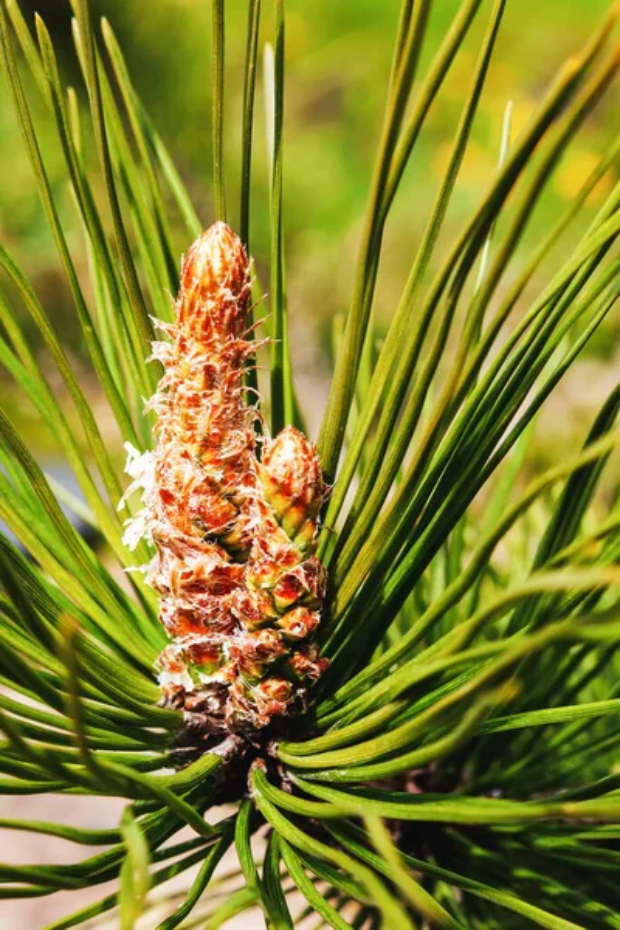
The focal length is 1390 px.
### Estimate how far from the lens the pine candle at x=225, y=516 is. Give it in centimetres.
16.5 cm

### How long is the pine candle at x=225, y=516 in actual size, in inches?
2.3 in

